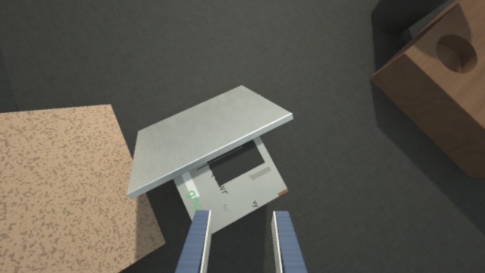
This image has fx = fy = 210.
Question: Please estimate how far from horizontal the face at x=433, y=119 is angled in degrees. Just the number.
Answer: 90

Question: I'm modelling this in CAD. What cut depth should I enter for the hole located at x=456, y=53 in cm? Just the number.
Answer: 1.4

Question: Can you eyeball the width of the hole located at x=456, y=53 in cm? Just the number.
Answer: 4.2

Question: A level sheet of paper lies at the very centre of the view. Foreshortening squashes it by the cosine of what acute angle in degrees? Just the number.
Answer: 13

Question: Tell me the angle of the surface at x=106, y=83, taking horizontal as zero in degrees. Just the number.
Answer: 0

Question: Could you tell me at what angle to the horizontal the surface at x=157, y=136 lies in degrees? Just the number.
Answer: 50

